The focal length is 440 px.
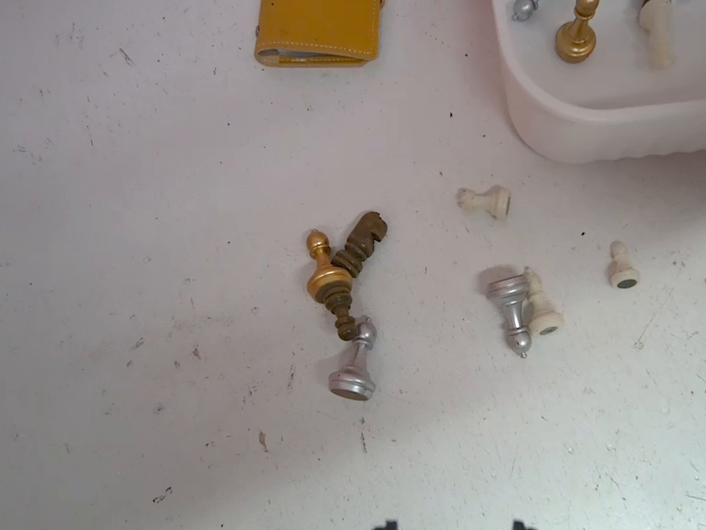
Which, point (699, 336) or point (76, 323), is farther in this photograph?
point (76, 323)

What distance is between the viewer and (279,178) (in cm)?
29.8

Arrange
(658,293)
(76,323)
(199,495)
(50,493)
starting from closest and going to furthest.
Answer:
(658,293), (199,495), (50,493), (76,323)

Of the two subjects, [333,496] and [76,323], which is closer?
[333,496]

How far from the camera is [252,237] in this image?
29.1 cm

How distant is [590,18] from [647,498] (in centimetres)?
25.8

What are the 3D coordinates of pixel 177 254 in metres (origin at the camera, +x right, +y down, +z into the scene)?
(-0.102, -0.004, 0.300)

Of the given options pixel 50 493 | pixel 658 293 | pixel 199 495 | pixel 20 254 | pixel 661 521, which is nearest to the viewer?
pixel 661 521

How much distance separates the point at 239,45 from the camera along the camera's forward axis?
0.333 m

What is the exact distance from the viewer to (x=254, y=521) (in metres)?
0.245

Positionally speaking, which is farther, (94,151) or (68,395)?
(94,151)

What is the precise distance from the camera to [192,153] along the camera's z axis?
12.48 inches

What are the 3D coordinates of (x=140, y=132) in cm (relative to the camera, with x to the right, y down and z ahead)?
(-13.1, -7.8, 33.0)

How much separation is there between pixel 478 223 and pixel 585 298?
0.248 ft

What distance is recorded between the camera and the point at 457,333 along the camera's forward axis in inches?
9.63

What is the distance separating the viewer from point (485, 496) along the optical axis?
0.218 m

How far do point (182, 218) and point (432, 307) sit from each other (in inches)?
6.46

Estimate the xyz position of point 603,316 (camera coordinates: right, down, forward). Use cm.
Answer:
(14.2, 2.7, 22.6)

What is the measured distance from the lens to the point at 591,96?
0.262 meters

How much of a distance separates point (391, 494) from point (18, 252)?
267 millimetres

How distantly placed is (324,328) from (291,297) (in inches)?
1.07

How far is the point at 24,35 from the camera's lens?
373 mm

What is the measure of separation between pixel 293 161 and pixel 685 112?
0.221m
